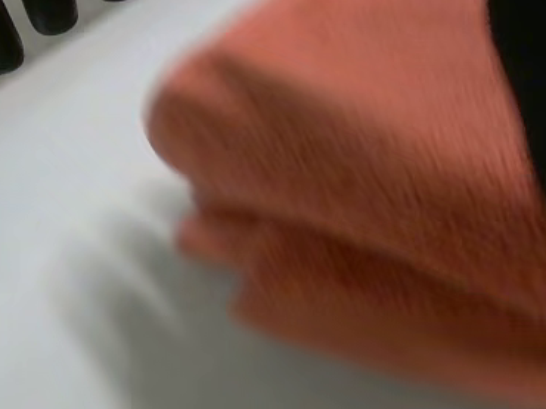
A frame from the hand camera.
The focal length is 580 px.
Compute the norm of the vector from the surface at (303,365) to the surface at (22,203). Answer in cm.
22.3 cm
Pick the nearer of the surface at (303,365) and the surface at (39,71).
The surface at (303,365)
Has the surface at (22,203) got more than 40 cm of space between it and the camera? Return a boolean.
False
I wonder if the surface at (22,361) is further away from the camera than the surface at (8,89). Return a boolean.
False
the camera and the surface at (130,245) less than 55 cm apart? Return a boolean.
True
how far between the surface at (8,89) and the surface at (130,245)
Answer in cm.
40.5 cm
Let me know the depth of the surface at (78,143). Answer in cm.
36.1 cm
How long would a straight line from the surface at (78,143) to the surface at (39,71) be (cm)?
26.3 cm
